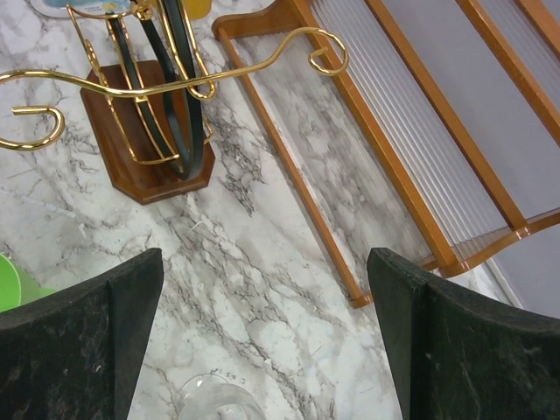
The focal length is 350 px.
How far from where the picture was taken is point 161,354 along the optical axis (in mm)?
386

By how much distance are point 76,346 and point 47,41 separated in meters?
0.559

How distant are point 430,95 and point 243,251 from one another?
1.045ft

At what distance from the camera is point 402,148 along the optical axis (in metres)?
0.405

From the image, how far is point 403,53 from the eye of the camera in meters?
0.459

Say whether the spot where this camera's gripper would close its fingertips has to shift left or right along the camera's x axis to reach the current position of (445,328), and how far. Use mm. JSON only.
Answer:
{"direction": "right", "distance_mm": 46}

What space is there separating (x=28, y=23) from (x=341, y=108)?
1.597 feet

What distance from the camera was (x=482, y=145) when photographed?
18.25 inches

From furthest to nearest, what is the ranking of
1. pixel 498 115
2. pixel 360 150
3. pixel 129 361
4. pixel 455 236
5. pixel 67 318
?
pixel 360 150
pixel 498 115
pixel 455 236
pixel 129 361
pixel 67 318

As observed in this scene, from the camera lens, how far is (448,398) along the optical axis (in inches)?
3.24

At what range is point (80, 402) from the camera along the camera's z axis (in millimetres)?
85

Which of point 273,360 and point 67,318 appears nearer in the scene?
point 67,318

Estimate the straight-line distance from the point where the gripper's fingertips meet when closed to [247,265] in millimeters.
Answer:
311

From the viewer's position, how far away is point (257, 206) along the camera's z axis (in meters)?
0.488

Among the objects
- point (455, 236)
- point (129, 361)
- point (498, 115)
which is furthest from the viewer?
point (498, 115)

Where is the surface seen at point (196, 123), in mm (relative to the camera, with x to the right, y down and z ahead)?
(-68, -70, 273)

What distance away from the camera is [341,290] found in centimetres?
48.0

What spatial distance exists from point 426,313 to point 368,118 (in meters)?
0.335

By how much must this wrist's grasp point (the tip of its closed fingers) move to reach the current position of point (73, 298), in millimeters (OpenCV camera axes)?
(-48, 5, -60)

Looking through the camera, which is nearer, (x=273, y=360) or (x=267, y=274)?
(x=273, y=360)

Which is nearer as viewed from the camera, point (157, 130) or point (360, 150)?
point (157, 130)

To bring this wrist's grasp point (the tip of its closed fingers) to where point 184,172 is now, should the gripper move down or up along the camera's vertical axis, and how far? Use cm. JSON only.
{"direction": "up", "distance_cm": 5.8}

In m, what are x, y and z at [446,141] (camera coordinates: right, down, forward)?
(0.209, -0.089, 0.435)

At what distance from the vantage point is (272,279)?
0.457 metres

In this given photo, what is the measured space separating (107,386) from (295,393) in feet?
1.197

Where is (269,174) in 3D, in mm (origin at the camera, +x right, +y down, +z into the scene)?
(-17, -55, 513)

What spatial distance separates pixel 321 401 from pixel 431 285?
387mm
